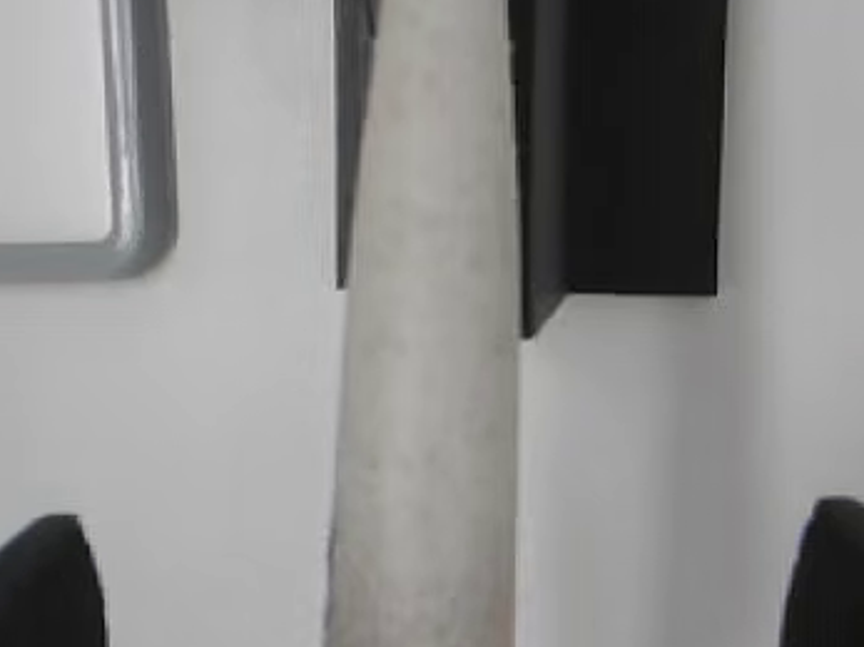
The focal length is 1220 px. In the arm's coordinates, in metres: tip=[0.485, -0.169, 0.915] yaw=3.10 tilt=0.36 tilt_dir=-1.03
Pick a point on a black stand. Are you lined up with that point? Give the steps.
Black stand: pixel (621, 48)
Spot straight below the gripper: (449, 609)
Offset right in the picture ≈ 0.009 m
Offset up in the picture ≈ 0.069 m
Picture right, in the arm's axes = (cos(yaw), sin(yaw)) = (cos(3.10), sin(3.10)) = (-0.999, 0.042)
Picture up, in the arm's axes = (-sin(yaw), cos(yaw)) = (-0.042, -0.999)
Move = offset right × picture right + offset up × picture up = 0.009 × (-0.999, 0.042) + 0.069 × (-0.042, -0.999) = (-0.012, -0.069) m
New position = tip + move = (0.485, -0.169) + (-0.012, -0.069) = (0.473, -0.238) m
Distance to move = √((-0.012)² + (-0.069)²) = 0.070 m
Lined up (within 0.02 m)? 0.070 ≥ 0.02, so no
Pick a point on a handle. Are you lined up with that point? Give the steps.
Handle: pixel (417, 424)
Spot straight below the gripper: (449, 609)
Offset right in the picture ≈ -0.002 m
Offset up in the picture ≈ 0.020 m
Picture right, in the arm's axes = (cos(yaw), sin(yaw)) = (cos(3.10), sin(3.10)) = (-0.999, 0.042)
Picture up, in the arm's axes = (-sin(yaw), cos(yaw)) = (-0.042, -0.999)
Move = offset right × picture right + offset up × picture up = -0.002 × (-0.999, 0.042) + 0.020 × (-0.042, -0.999) = (0.001, -0.020) m
New position = tip + move = (0.485, -0.169) + (0.001, -0.020) = (0.486, -0.189) m
Distance to move = √(0.001² + (-0.020)²) = 0.02002 m
Lined up (within 0.02 m)? 0.02002 ≥ 0.02, so no
